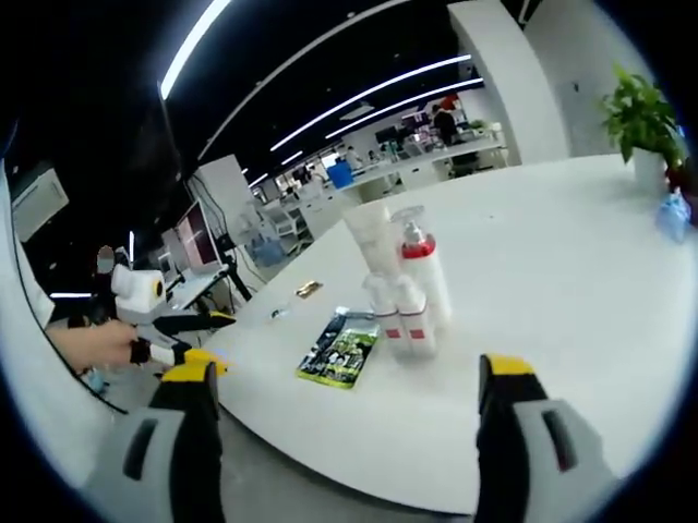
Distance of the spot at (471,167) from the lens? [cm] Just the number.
271.3
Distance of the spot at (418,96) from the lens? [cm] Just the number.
428.7
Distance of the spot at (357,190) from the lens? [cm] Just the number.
312.2
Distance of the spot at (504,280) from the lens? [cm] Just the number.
29.7
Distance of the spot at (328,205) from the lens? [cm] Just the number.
289.0
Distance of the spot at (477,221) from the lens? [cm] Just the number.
50.7
